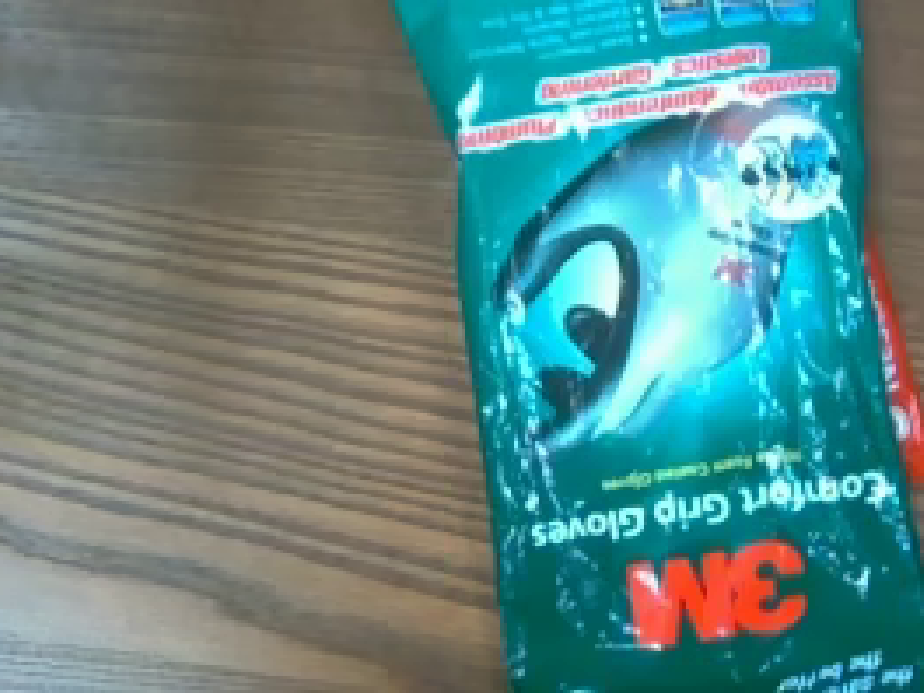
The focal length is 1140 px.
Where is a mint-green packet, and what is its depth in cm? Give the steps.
Position in the image: (642, 50)
Edges: (477, 404), (875, 341)
Apparent size = sqrt((875 - 477)^2 + (404 - 341)^2) = 403 px
Real size ≈ 12.5 cm
Distance from the camera = focal length * real size / apparent size = 1140 * 12.5 / 403 = 35.4 cm
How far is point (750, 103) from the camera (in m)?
0.340
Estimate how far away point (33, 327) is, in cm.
38.3
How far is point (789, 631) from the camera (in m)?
0.368
